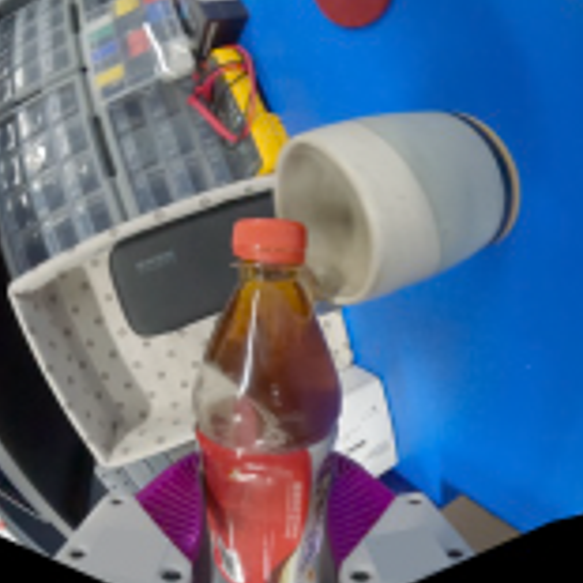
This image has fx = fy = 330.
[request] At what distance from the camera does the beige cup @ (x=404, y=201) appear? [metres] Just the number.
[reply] 0.103
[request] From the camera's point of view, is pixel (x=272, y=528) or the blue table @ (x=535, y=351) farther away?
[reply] blue table @ (x=535, y=351)
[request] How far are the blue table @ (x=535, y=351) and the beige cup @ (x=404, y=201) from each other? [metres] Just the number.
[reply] 0.132
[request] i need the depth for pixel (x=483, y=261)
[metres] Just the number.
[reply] 0.174
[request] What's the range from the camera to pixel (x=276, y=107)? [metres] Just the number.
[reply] 0.330
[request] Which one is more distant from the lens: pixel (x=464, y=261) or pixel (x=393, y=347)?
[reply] pixel (x=393, y=347)
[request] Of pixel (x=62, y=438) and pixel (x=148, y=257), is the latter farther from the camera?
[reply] no
